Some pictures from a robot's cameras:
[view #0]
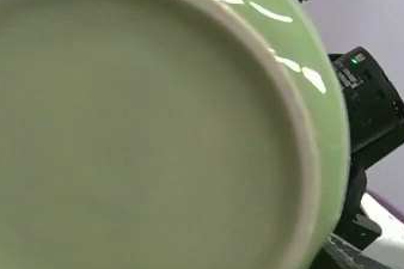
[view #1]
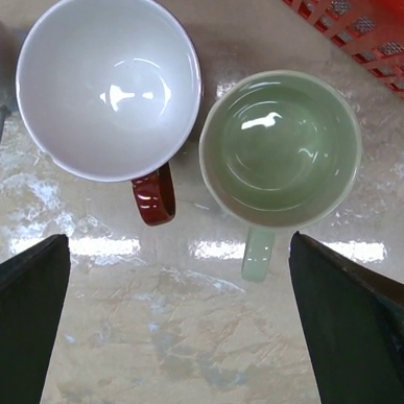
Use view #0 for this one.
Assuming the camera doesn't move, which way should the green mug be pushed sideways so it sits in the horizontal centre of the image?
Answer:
right
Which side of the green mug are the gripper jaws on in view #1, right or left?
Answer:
left
